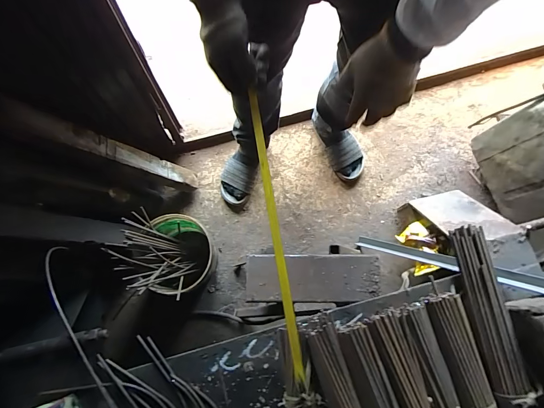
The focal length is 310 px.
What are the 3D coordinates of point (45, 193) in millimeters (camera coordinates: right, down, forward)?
(-492, -23, 640)

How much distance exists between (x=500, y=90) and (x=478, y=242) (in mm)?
896

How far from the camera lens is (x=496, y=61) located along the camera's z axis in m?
1.15

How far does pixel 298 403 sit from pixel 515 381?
1.091 ft

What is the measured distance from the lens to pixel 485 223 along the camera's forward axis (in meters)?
0.79

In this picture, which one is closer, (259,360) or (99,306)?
(259,360)

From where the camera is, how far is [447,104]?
109.4 cm

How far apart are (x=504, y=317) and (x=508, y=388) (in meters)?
0.10

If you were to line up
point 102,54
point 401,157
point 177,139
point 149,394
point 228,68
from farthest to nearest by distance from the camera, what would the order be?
point 401,157, point 177,139, point 102,54, point 149,394, point 228,68

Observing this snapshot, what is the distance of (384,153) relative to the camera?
1.03m

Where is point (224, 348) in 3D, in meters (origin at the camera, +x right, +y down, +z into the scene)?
(-0.079, 0.239, 0.507)

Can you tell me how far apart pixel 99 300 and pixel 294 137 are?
0.74 metres

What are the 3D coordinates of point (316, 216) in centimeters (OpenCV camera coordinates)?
(13.6, 3.9, 96.8)

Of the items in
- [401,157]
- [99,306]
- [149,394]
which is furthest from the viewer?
[401,157]

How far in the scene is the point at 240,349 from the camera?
50.8 cm

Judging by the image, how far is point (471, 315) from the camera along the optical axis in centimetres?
51.3

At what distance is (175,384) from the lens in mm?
484

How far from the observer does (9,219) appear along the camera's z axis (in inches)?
21.70

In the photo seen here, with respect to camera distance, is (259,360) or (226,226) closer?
(259,360)

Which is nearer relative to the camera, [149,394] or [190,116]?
[149,394]

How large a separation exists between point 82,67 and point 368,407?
786 mm

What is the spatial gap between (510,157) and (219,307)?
0.90m

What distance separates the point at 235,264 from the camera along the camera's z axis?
0.92m
